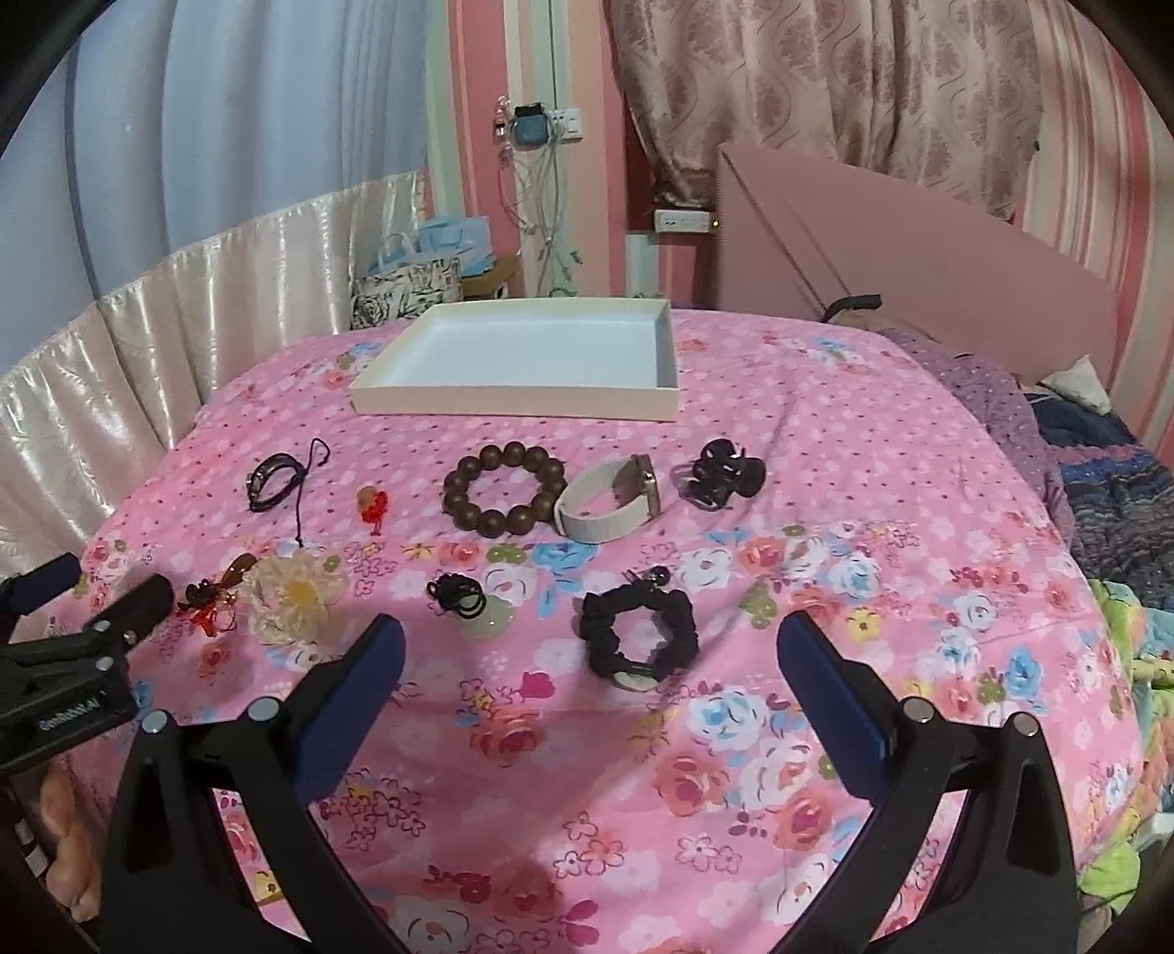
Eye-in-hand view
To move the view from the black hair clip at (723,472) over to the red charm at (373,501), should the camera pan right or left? left
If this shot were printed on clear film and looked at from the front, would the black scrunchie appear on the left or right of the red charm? right
